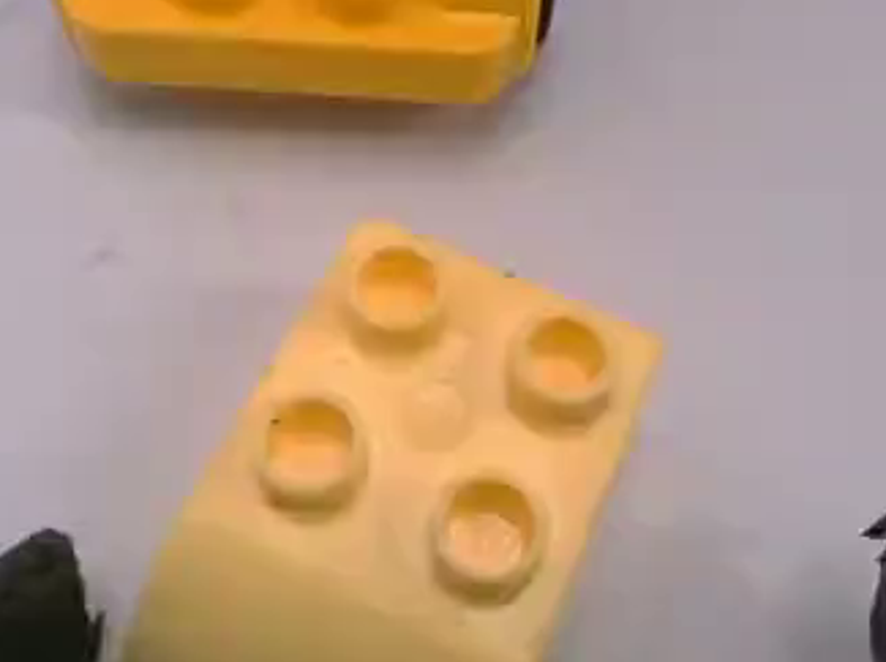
### Do we move right or left to line up with the yellow brick at (x=355, y=597)?
1) left
2) right
1

